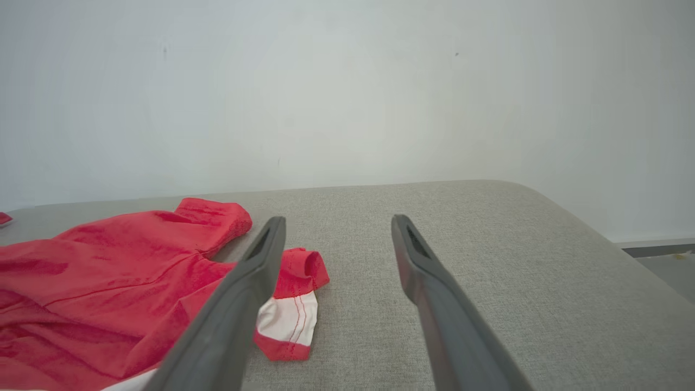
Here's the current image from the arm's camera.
Input: Find the distance between the spot at (290,285) and the camera. A rough figure will do. Tell me briefly.
Output: Its depth is about 22 cm.
Input: The spot at (366,158) to the spot at (290,285), how far? A rough figure will do. Tell me briefly.
Output: The distance is about 42 cm.
Input: So how far away from us is the spot at (52,252) in this picture? A rough figure will do. Tell me briefly.
Output: Roughly 24 cm.
